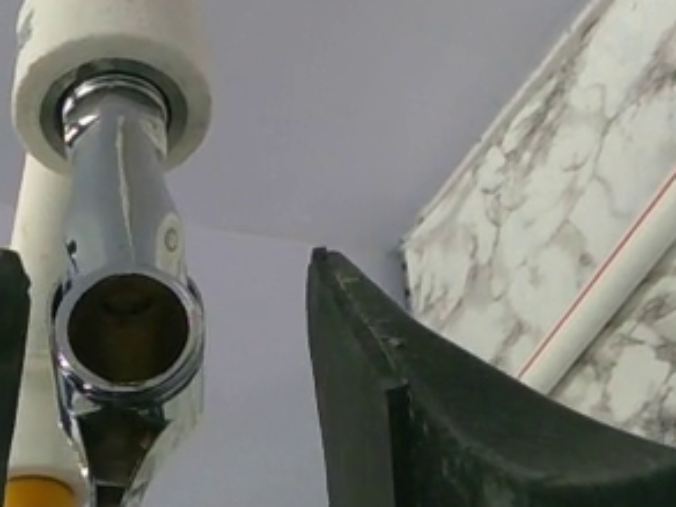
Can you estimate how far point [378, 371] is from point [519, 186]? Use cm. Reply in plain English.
It's about 66.6 cm.
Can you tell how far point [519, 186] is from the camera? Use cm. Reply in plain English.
Its depth is about 74.5 cm.
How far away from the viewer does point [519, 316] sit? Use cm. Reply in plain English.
Around 72.5 cm.
